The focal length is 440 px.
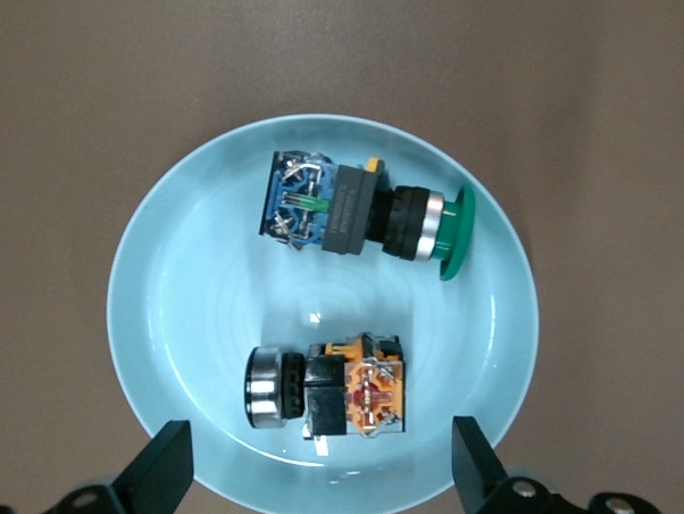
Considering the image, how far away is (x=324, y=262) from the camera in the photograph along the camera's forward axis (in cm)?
20.0

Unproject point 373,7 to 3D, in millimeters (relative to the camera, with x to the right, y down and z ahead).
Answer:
(13, -101, 178)

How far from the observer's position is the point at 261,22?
182mm

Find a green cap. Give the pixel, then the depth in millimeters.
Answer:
(456,232), 162 millimeters

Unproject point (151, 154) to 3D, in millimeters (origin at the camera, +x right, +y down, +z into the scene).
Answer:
(-84, -46, 197)

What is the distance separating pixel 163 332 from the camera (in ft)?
0.692

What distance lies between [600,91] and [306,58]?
4.81 inches

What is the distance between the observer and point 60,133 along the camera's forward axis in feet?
0.648

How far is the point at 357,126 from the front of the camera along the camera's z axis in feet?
0.555

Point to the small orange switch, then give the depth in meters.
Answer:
(326,392), 0.180 meters

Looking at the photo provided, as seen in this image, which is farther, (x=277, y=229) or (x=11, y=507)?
(x=11, y=507)

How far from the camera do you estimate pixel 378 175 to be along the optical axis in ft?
0.532

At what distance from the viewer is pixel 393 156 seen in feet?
0.590

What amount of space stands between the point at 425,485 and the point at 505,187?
14.3 centimetres

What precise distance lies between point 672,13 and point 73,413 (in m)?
0.326

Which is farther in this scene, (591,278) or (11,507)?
(11,507)

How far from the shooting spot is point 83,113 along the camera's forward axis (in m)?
0.195

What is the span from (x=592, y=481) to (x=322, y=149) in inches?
8.22

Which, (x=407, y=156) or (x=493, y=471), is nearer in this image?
(x=493, y=471)
